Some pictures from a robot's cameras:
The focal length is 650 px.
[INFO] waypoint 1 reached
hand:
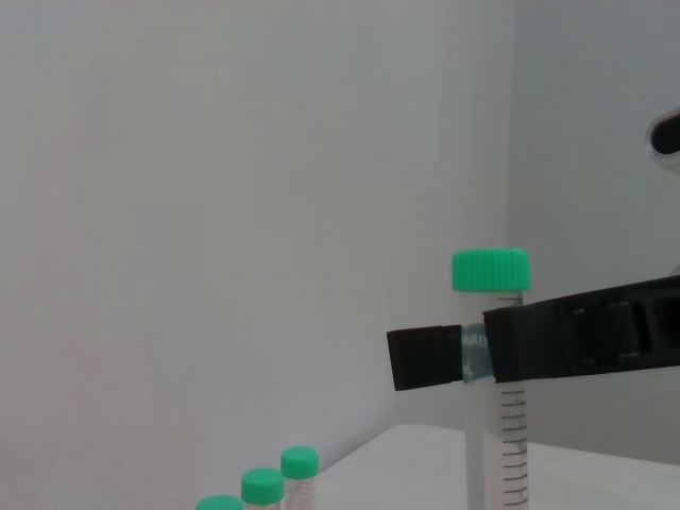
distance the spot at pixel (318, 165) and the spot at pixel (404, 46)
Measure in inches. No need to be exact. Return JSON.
{"result_in": 9}

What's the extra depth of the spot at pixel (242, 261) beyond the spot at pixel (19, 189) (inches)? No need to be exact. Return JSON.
{"result_in": 7}

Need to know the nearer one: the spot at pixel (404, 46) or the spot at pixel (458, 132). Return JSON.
{"result": "spot at pixel (404, 46)"}

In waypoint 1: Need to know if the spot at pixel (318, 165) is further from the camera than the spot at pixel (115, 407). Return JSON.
{"result": true}

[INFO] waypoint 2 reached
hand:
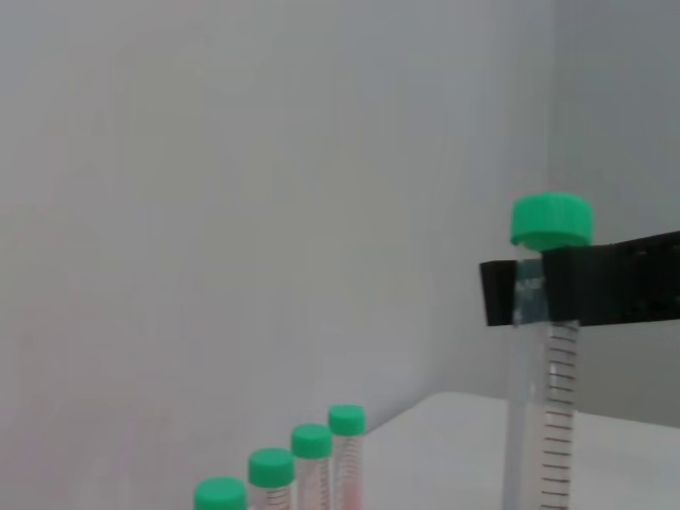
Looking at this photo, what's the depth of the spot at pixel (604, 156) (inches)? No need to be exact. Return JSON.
{"result_in": 41}

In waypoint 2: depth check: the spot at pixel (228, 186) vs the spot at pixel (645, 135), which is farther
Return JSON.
{"result": "spot at pixel (645, 135)"}

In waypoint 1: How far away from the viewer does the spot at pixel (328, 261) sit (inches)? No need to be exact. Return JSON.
{"result_in": 28}

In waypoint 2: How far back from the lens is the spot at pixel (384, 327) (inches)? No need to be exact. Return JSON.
{"result_in": 30}

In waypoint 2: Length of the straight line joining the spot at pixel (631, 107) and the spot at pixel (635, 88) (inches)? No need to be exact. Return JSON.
{"result_in": 1}

